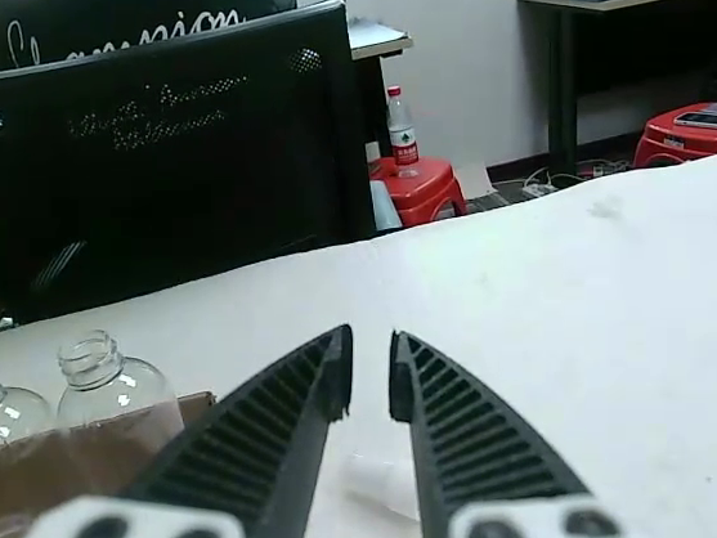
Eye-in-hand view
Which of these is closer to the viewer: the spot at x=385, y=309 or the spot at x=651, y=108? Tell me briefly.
Closer: the spot at x=385, y=309
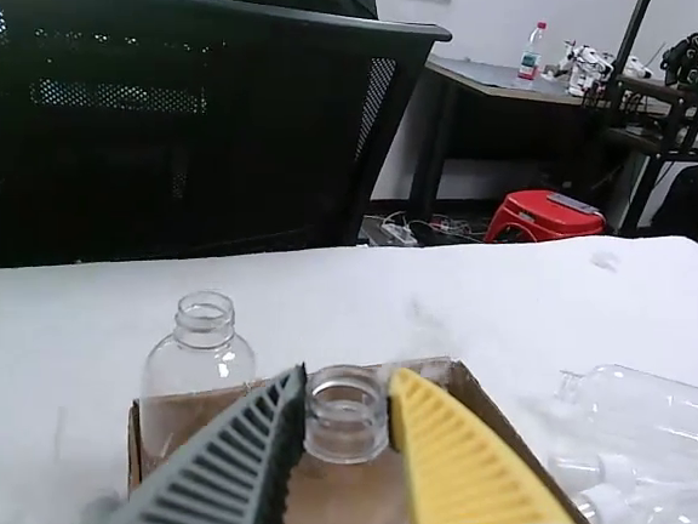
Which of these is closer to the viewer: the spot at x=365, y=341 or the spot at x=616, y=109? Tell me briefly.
Closer: the spot at x=365, y=341
